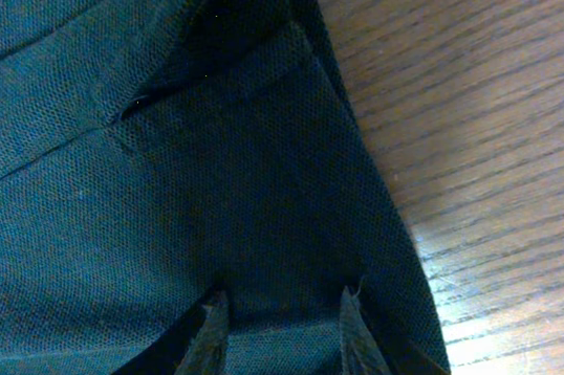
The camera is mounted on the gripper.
Q: Is the black fabric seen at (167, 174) sitting left or right of the fingertips?
(A) right (B) left
A: (B) left
Q: How far above or below the gripper's pointing line does the black fabric sit in the in-hand camera?
(A) 3.8 cm down (B) 3.8 cm up
A: (B) 3.8 cm up
Q: how far forward must the claw go to be level with the black fabric
Use centimeters.
A: 0.9 cm.
